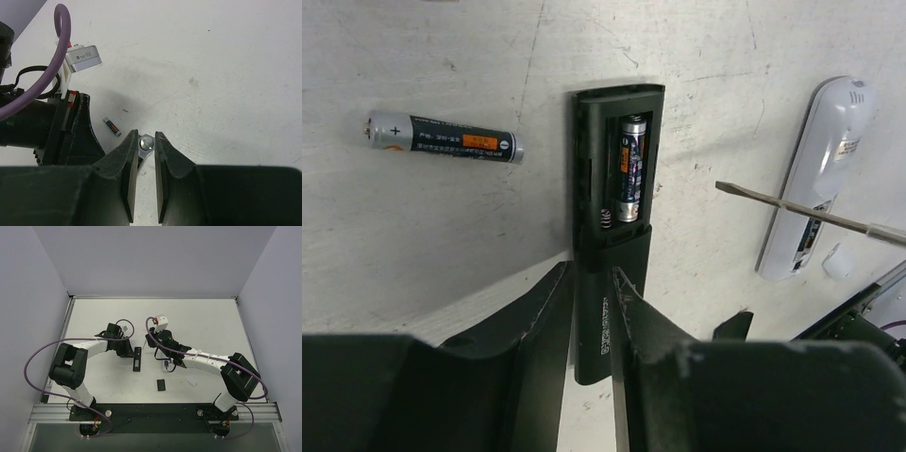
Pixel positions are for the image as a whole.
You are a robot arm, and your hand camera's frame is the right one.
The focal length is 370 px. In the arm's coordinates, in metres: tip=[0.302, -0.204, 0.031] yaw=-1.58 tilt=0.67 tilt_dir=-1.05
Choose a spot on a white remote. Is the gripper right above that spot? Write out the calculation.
White remote: pixel (817, 188)
Going straight down, the gripper lands at: (584, 267)
Gap right in the image ≈ 0.162 m
Gap up in the image ≈ -0.006 m (measured in the arm's xy plane; from this camera angle, the point appears above the landing spot)
Image right, in the arm's axes = (cos(yaw), sin(yaw)) = (cos(-1.58), sin(-1.58)) = (-0.009, -1.000)
Image up, in the arm's axes = (-sin(yaw), cos(yaw)) = (1.000, -0.009)
Move = gap right × image right + gap up × image up = 0.162 × (-0.009, -1.000) + (-0.006) × (1.000, -0.009) = (-0.007, -0.162) m
Goal = tip + move = (0.302, -0.204) + (-0.007, -0.162) = (0.295, -0.366) m
Length of the move = √((-0.007)² + (-0.162)²) = 0.162 m
Lined up (within 0.02 m)? 0.162 ≥ 0.02, so no
